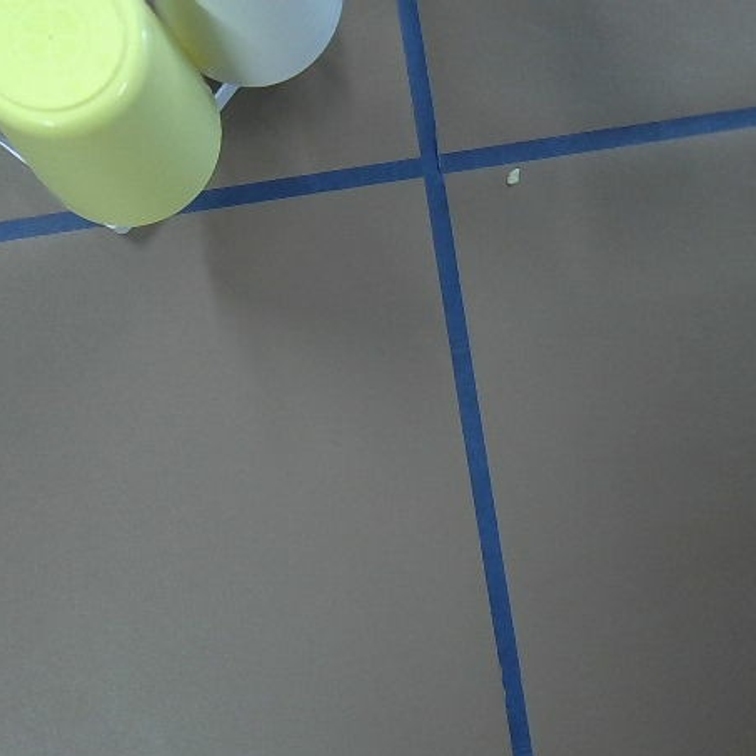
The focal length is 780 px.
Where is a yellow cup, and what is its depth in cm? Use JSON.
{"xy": [85, 82], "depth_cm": 22.7}
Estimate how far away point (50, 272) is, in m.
0.386
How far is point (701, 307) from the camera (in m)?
0.386
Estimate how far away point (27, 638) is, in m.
0.386
